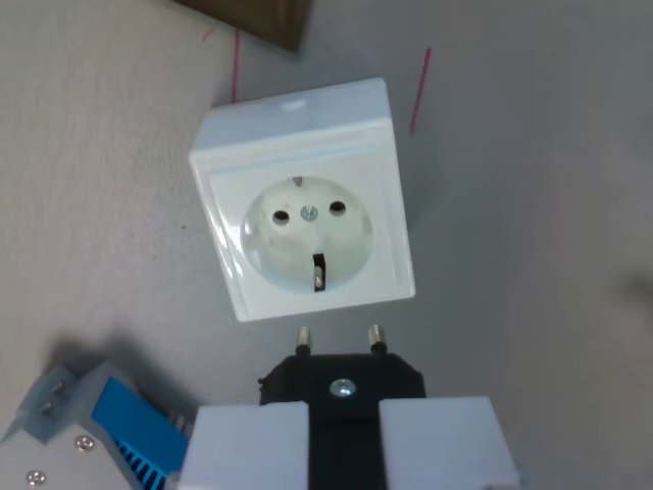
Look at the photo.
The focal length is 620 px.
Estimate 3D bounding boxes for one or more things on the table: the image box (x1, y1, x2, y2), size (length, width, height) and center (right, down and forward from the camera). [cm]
- white power socket: [190, 79, 414, 322], [6.0, 5.8, 5.3], [-0.6, -1.7, 20.9] cm

